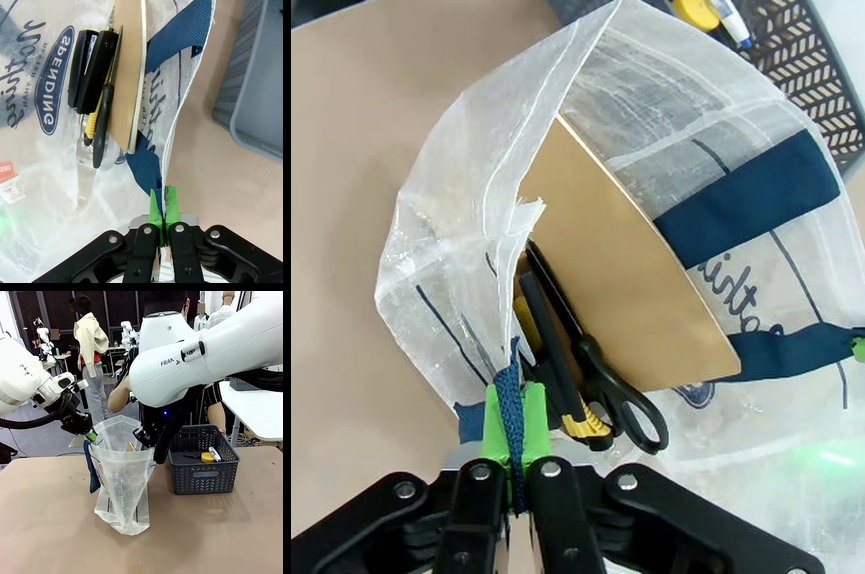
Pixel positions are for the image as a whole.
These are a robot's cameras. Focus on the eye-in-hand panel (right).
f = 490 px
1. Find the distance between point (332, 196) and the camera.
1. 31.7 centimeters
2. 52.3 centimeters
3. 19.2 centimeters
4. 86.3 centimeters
1.
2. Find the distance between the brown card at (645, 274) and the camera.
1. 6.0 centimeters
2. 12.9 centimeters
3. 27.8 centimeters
3.
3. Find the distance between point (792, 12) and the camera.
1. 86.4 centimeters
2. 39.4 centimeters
2.
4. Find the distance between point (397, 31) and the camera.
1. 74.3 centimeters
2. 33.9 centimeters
2.
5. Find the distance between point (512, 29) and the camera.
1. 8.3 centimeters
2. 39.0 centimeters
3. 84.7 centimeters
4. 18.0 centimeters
2.
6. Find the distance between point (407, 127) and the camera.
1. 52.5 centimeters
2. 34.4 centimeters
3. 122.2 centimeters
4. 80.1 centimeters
2.
